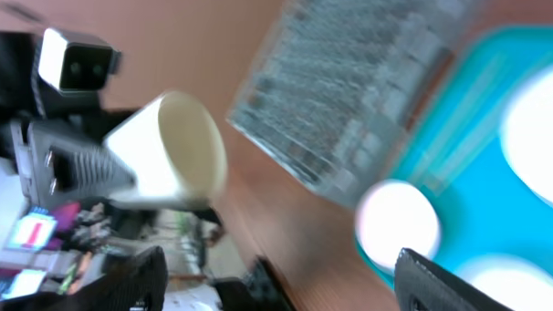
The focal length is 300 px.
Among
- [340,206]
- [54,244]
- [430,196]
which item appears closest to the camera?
[430,196]

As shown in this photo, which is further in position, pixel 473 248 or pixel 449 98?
pixel 449 98

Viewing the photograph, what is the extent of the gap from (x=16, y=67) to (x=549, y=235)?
21.79 inches

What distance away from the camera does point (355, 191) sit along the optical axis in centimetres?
51.2

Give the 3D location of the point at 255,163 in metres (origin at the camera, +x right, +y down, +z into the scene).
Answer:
(-0.062, 0.024, 0.864)

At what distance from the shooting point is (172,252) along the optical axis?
2.832 meters

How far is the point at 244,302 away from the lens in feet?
1.572

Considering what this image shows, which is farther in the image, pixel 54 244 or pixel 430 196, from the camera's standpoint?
pixel 54 244

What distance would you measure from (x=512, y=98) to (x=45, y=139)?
1.710 ft

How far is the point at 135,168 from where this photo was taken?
196 millimetres

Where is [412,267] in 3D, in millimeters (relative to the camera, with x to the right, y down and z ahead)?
(38, 31, 82)

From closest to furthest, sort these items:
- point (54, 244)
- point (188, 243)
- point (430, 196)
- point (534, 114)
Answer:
point (534, 114), point (430, 196), point (54, 244), point (188, 243)

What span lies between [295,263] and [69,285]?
2.191m

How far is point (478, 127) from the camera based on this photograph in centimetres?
41.7

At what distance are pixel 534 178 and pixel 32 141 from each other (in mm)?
493

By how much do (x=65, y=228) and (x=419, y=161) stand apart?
96.21 inches

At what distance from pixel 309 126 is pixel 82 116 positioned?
1.661 ft

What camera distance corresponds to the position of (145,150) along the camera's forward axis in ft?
0.616

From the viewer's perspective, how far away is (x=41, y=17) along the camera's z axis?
669 millimetres

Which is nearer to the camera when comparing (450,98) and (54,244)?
(450,98)

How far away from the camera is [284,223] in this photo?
676 mm

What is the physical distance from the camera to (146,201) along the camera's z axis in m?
0.206

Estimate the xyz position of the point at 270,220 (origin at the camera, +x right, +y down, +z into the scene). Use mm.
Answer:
(-14, 157, 720)
